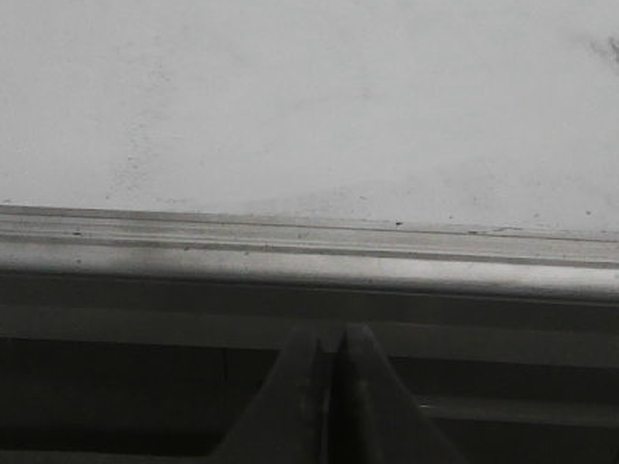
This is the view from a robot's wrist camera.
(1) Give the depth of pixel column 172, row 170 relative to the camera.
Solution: about 20.6cm
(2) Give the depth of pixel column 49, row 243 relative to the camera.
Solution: about 20.6cm
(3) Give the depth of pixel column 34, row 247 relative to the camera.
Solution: about 20.5cm
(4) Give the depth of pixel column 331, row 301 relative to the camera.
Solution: about 20.0cm
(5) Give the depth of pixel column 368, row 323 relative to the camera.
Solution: about 20.2cm
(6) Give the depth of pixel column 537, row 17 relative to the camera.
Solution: about 20.1cm
